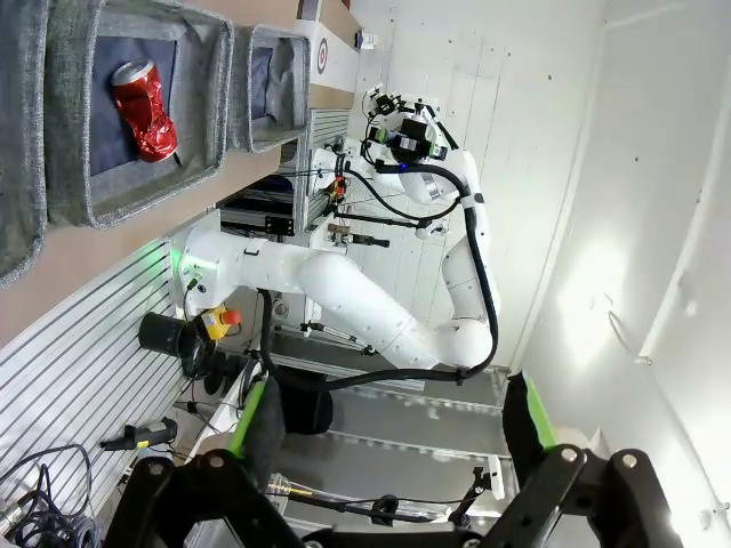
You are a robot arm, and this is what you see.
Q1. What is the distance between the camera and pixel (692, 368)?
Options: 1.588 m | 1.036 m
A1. 1.588 m

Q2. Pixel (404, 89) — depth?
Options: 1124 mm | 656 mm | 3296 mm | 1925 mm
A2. 3296 mm

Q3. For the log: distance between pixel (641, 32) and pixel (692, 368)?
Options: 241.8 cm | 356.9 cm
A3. 241.8 cm

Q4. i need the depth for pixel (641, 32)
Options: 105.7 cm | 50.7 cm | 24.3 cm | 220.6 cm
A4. 220.6 cm

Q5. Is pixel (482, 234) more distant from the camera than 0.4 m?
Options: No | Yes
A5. Yes

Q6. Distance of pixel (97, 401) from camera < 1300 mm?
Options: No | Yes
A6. Yes

